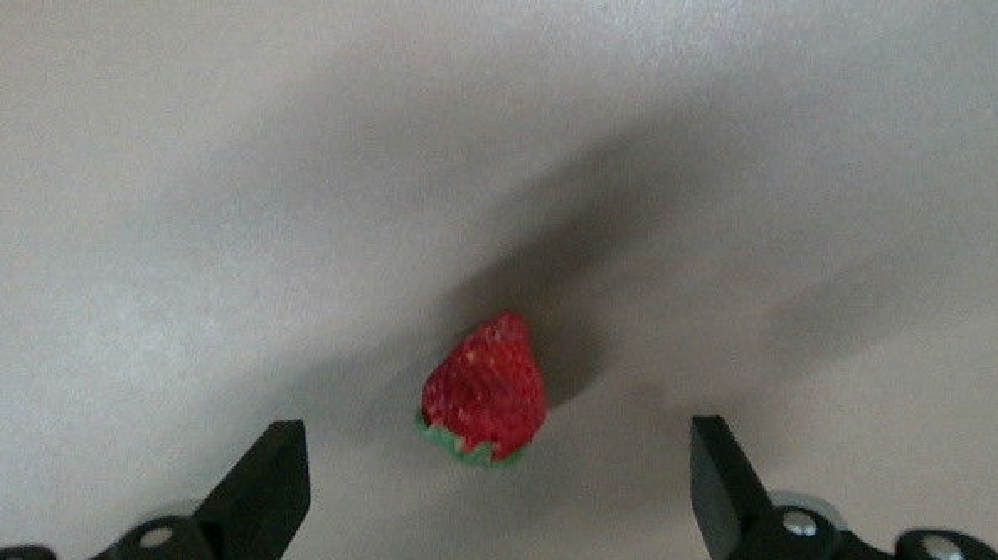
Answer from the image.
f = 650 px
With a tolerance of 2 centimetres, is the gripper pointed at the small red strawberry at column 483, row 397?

yes

